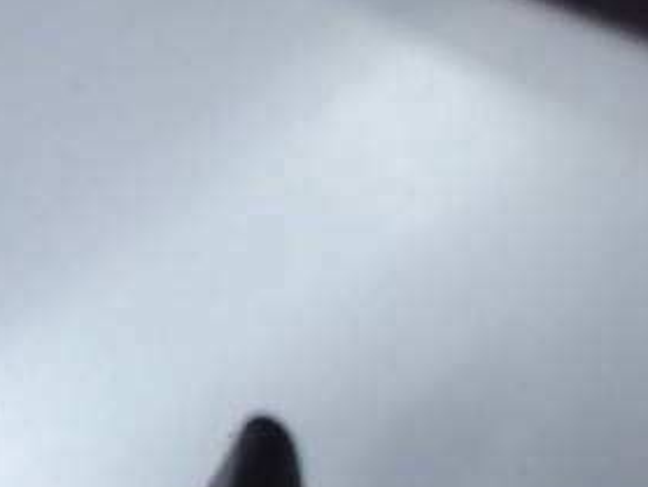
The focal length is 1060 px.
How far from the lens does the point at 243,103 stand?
0.629 feet

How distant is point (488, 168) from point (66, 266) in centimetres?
7.2

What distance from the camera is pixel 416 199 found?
174mm

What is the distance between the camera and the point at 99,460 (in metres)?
0.156

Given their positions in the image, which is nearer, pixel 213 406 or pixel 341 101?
pixel 213 406

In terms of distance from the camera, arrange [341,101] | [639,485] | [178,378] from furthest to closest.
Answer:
[341,101], [178,378], [639,485]

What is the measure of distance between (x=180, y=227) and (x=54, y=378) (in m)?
0.033

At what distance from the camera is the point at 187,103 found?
19.4cm

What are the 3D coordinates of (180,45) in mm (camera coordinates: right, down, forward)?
(-27, -38, 203)

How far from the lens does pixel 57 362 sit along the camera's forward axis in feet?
0.549

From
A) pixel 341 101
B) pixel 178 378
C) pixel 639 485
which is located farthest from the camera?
pixel 341 101

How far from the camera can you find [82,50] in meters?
0.207

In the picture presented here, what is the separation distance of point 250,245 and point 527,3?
67 millimetres

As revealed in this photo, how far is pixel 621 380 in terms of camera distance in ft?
0.493

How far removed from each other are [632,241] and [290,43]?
7.3cm

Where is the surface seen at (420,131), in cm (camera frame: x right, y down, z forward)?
(1.6, -1.9, 18.1)

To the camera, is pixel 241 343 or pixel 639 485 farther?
pixel 241 343

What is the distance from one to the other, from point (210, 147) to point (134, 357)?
4.2 centimetres

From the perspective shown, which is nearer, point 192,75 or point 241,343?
point 241,343

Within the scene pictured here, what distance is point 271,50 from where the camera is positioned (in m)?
0.198

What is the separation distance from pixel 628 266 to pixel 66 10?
122 millimetres

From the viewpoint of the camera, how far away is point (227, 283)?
0.559 feet

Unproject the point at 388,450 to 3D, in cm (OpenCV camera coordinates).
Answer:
(0.9, 2.9, 15.0)
